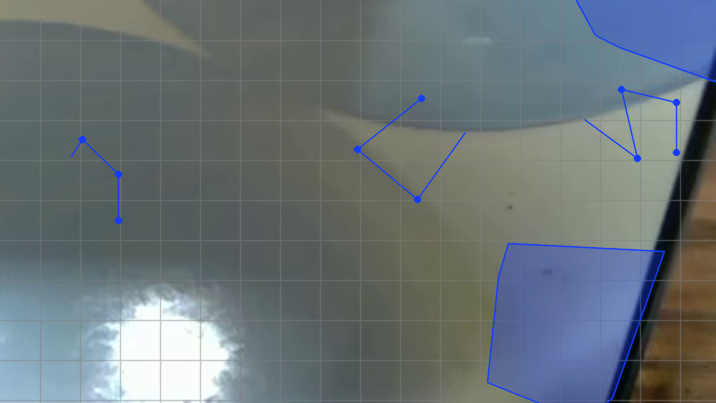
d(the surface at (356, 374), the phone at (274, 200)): 2.2 cm
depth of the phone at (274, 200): 7.6 cm
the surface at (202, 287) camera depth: 7.9 cm
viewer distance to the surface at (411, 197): 7.8 cm
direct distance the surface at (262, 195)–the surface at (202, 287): 1.2 cm
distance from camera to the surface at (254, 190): 7.5 cm
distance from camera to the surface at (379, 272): 8.1 cm
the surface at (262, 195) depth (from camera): 7.6 cm
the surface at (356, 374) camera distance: 8.6 cm
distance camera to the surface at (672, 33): 7.6 cm
